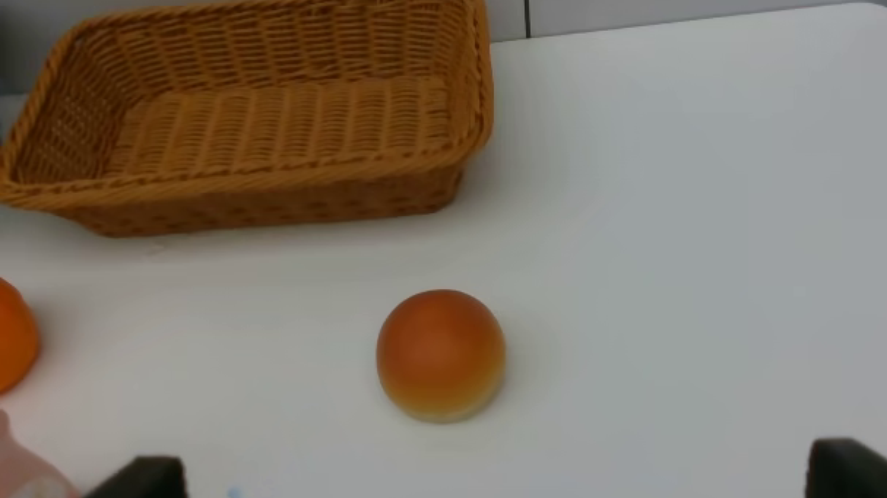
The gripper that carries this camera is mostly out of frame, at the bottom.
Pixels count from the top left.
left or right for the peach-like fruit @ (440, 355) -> Left.
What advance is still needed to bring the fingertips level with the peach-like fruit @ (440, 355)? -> 0.270 meters.
